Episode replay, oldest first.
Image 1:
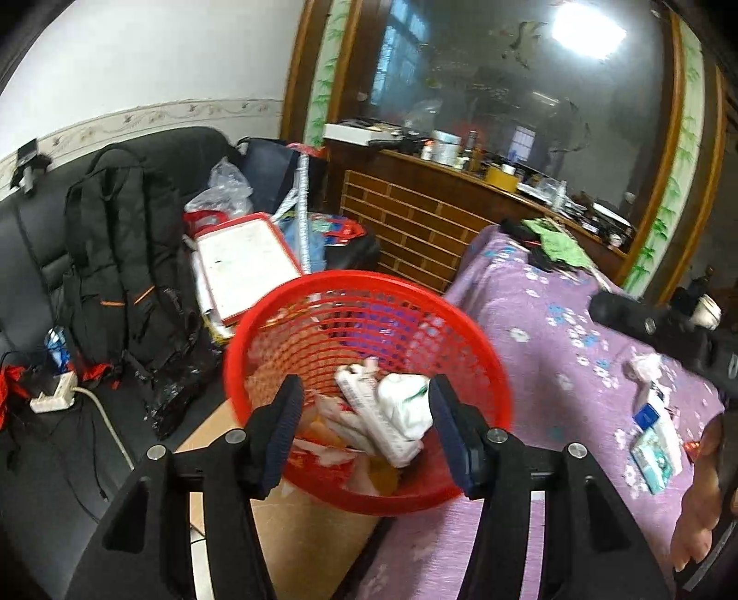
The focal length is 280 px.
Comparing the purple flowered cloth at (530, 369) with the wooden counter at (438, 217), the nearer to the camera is the purple flowered cloth.
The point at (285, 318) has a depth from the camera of 0.225 m.
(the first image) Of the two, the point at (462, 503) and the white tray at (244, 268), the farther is the white tray at (244, 268).
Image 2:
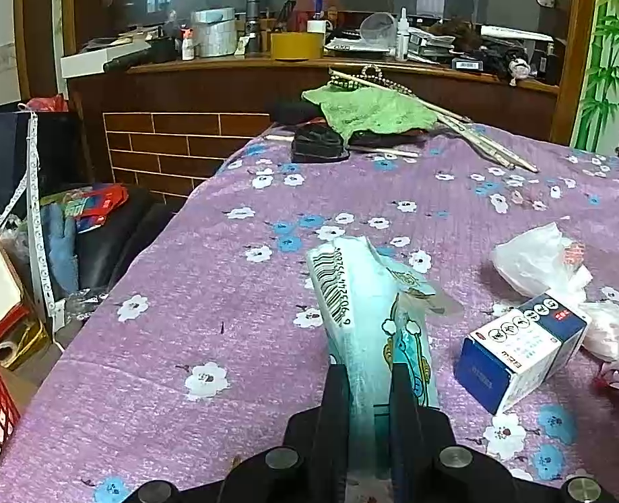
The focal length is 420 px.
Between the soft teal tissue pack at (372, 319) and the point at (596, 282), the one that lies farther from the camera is the point at (596, 282).
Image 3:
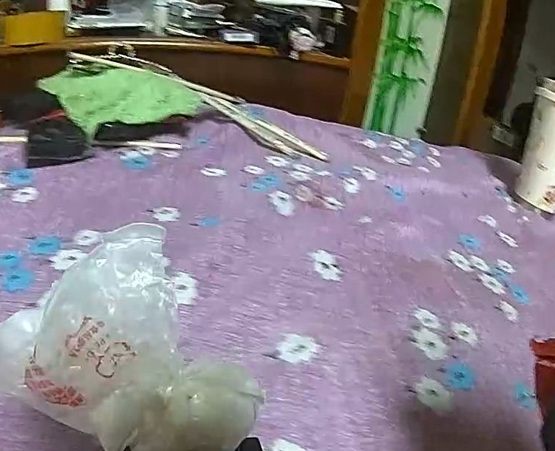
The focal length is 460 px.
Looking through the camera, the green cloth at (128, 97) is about 0.440 m away.
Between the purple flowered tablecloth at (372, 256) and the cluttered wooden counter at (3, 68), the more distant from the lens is the cluttered wooden counter.
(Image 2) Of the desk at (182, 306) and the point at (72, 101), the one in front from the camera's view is the desk at (182, 306).
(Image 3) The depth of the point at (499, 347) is 0.285 m.
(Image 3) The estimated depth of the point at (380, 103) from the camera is 0.993 m.
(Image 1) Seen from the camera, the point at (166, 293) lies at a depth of 0.497 m.
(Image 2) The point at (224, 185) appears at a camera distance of 0.403 m.
